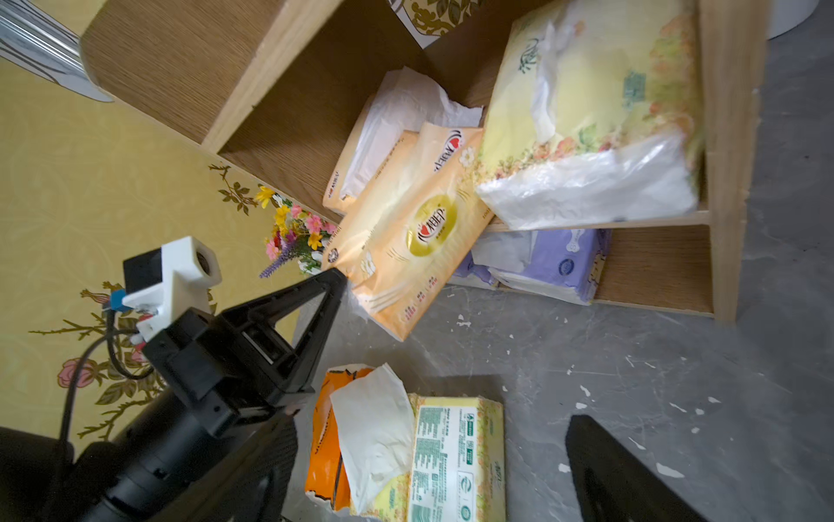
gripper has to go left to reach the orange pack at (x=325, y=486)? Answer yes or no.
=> Yes.
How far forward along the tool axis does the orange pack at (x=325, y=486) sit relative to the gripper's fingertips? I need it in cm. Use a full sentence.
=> Moving straight along its axis, the tool tip reaches the level of the orange pack at (x=325, y=486) after 13.9 cm.
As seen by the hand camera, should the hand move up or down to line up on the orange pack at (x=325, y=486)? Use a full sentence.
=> In the wrist camera image, pointing straight at the orange pack at (x=325, y=486) requires the gripper to move down.
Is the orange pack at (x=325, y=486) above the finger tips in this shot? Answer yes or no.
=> No.
